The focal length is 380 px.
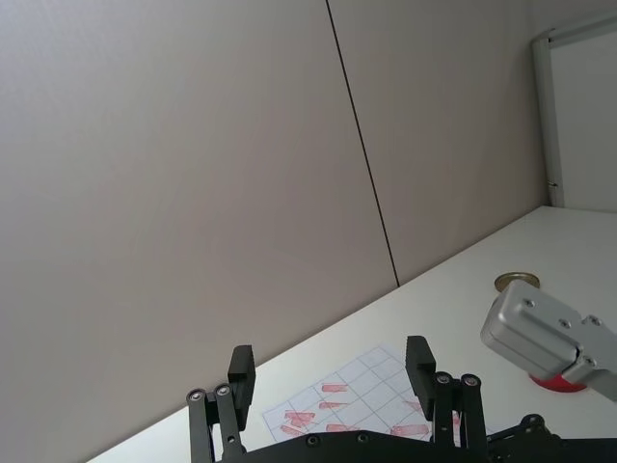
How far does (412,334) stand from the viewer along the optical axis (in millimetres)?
560

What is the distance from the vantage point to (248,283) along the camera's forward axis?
1.864ft

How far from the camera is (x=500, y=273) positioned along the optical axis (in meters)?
0.65

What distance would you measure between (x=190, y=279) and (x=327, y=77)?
365mm

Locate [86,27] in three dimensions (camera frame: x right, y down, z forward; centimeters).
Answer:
(-26.1, -23.1, 43.9)

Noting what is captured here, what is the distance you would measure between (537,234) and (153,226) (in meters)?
0.70

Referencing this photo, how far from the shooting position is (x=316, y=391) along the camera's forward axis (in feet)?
1.64

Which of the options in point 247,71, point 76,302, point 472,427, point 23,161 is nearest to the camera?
point 472,427

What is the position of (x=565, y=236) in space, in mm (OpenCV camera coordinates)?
(486, 21, 717)

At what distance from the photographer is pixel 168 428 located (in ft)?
1.65

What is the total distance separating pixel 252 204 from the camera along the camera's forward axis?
557mm

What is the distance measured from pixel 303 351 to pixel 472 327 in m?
0.25

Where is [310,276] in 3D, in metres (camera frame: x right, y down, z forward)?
(0.001, 0.082, 0.616)

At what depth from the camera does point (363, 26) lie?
60.6 cm

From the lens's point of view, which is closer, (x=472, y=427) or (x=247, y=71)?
(x=472, y=427)

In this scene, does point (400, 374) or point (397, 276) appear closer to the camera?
point (400, 374)

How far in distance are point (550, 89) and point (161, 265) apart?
0.81 meters

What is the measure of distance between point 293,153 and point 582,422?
0.47m

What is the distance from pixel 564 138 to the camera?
781mm

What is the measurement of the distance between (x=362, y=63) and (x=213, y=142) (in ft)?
0.92

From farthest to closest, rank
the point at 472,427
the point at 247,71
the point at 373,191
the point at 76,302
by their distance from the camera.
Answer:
the point at 373,191 > the point at 247,71 > the point at 76,302 > the point at 472,427

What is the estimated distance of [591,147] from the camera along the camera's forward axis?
0.74m

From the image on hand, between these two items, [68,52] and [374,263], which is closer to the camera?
[68,52]
